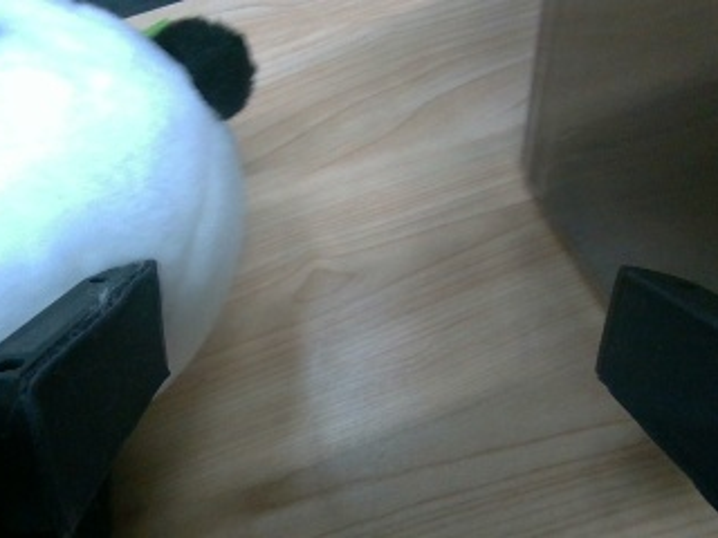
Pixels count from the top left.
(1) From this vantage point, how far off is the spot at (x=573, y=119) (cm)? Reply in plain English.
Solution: In this image, the depth of the spot at (x=573, y=119) is roughly 19 cm.
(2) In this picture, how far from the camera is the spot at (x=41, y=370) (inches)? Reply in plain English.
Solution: The spot at (x=41, y=370) lies at roughly 2 in from the camera.
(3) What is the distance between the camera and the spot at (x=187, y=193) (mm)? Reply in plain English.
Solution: Relative to the camera, the spot at (x=187, y=193) sits at a depth of 119 mm.
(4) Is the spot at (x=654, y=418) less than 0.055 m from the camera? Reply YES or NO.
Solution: NO.
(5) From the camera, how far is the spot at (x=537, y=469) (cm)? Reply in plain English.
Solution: The spot at (x=537, y=469) is at a depth of 13 cm.
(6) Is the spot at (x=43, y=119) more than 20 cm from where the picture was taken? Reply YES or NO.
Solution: NO.
